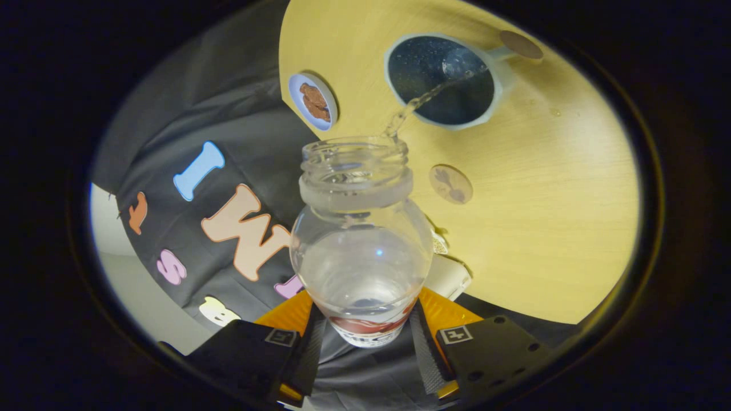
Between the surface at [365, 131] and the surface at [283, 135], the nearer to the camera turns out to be the surface at [365, 131].
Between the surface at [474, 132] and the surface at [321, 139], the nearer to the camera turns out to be the surface at [474, 132].
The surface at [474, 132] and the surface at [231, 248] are 845 millimeters apart.
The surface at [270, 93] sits 568 millimeters from the camera.
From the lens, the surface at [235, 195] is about 588 millimeters away.
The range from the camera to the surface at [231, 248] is 589 millimeters.
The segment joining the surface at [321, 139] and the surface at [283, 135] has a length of 180 millimeters.
